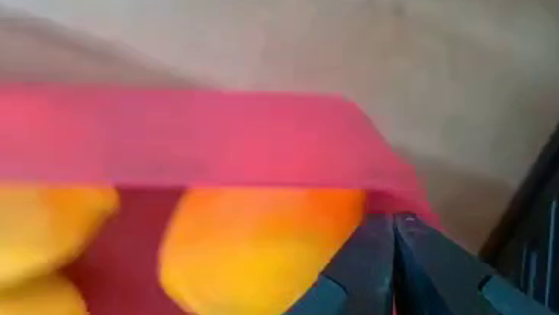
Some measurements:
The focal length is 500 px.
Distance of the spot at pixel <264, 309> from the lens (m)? 0.146
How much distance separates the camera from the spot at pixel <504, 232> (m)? 0.176
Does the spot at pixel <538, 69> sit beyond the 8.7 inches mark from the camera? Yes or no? No.
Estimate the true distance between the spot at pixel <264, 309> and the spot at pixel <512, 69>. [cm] 10.7
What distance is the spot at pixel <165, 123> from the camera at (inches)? 6.0
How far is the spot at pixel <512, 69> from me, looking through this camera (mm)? 151
